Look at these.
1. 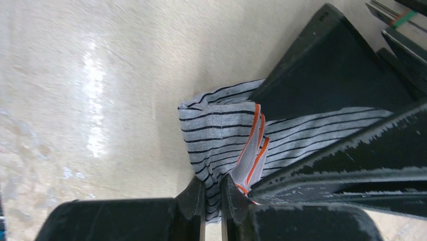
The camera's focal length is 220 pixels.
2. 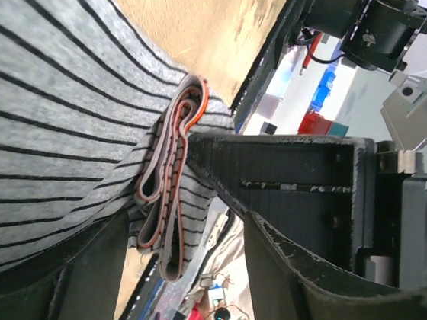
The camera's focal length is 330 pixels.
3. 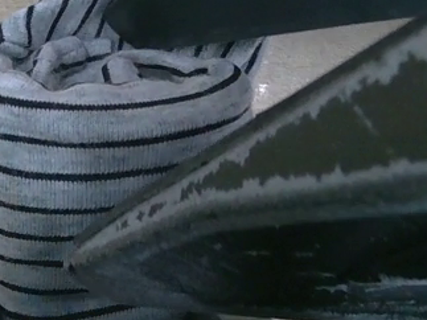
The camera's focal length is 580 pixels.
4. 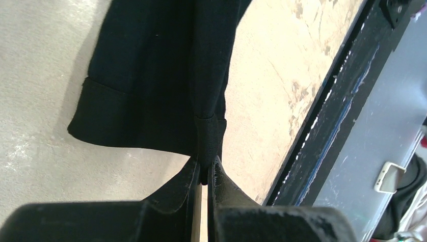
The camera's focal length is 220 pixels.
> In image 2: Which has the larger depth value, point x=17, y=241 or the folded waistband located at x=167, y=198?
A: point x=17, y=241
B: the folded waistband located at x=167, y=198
B: the folded waistband located at x=167, y=198
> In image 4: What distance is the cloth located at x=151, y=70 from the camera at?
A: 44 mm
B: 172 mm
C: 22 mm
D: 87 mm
B: 172 mm
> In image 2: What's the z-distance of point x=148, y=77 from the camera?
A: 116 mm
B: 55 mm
A: 116 mm
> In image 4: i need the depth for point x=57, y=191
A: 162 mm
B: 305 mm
A: 162 mm
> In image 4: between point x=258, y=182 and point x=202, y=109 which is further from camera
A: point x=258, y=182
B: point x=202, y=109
A: point x=258, y=182
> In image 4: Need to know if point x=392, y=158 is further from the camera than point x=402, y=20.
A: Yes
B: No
A: Yes
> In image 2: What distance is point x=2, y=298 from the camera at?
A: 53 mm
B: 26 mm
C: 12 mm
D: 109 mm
A: 53 mm
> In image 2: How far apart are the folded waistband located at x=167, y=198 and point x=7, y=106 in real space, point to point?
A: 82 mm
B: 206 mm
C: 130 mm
A: 82 mm
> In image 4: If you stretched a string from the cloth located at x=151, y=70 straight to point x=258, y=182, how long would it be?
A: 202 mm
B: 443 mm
A: 202 mm
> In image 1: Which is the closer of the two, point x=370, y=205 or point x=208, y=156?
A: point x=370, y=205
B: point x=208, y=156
A: point x=370, y=205
